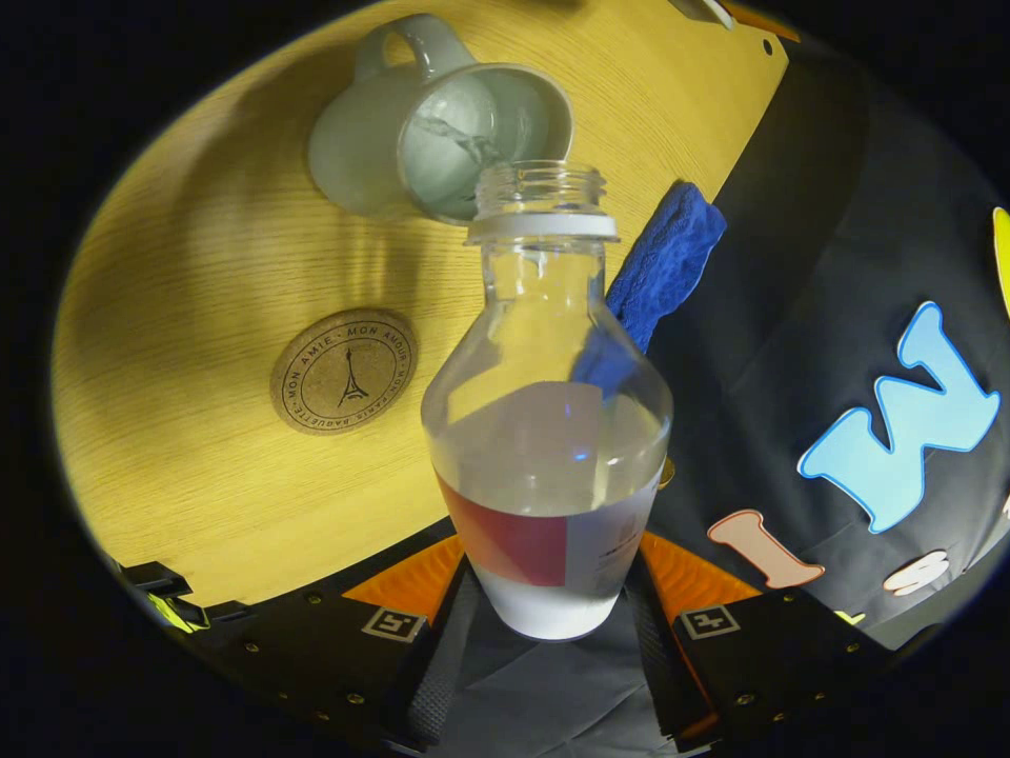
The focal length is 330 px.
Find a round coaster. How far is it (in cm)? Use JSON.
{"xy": [344, 364], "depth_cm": 19.1}
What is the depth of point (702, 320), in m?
0.447
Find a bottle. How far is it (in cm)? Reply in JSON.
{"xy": [545, 401], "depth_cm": 6.8}
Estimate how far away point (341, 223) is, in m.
0.128
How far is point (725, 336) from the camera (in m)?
0.433
